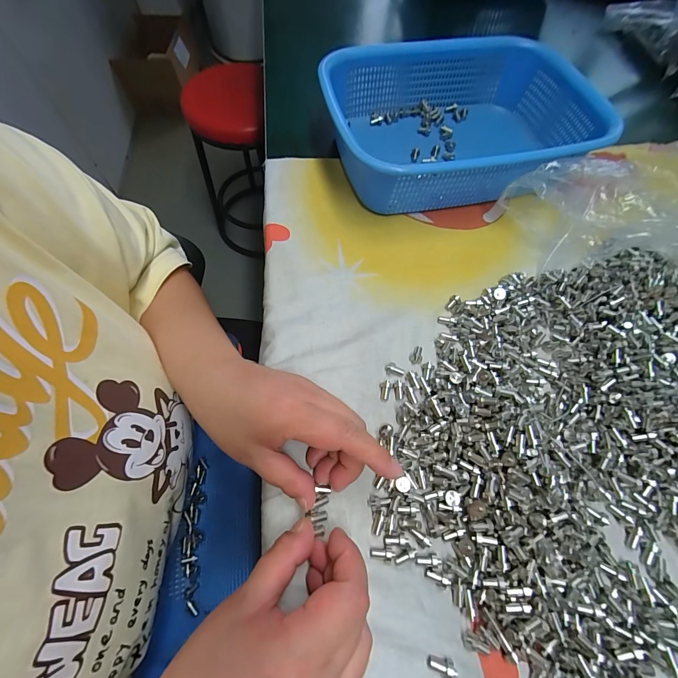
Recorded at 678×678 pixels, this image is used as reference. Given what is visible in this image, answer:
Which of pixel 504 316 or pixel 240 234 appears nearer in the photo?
pixel 504 316

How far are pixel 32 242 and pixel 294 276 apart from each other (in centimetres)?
18.5

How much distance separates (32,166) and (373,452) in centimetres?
25.4

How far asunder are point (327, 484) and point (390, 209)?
10.65 inches

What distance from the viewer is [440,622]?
8.14 inches

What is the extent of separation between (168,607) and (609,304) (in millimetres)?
509

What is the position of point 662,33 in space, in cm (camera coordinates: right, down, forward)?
(46.9, -44.3, 47.9)

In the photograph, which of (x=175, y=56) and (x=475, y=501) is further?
(x=175, y=56)

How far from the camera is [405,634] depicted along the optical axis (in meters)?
0.202

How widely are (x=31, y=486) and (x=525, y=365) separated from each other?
1.097 feet

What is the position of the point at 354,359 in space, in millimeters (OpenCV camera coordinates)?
(13, 17, 280)

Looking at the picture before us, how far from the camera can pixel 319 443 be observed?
193mm

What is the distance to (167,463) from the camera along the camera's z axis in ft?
0.759

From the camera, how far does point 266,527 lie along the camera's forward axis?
0.751ft

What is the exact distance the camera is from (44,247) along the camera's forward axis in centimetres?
18.9

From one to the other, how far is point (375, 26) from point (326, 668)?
89.3cm

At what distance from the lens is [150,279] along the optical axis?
286 mm

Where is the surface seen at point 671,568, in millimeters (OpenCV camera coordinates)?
(221, 153, 220)

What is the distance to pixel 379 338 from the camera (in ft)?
0.949

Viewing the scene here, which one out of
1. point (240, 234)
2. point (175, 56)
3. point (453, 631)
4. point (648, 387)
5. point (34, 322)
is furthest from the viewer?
point (175, 56)

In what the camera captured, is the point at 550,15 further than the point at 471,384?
Yes

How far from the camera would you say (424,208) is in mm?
352

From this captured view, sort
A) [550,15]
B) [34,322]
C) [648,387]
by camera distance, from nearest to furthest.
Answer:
[34,322]
[648,387]
[550,15]
